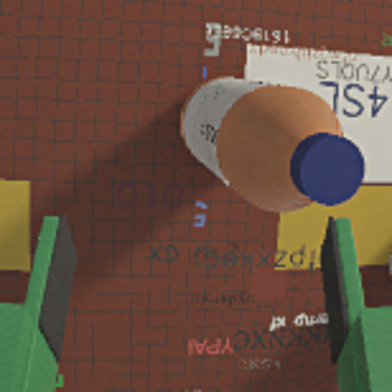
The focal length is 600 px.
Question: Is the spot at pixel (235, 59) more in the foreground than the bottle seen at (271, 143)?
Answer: No

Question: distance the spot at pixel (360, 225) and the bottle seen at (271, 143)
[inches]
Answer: Around 9.0 inches.

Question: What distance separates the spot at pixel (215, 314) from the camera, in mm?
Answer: Roughly 465 millimeters from the viewpoint.

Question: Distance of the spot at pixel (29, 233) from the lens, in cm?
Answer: Estimated at 42.3 centimeters.

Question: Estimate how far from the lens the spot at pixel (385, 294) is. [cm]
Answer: Estimated at 49.3 centimeters.

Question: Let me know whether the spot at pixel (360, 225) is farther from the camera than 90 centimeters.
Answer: No

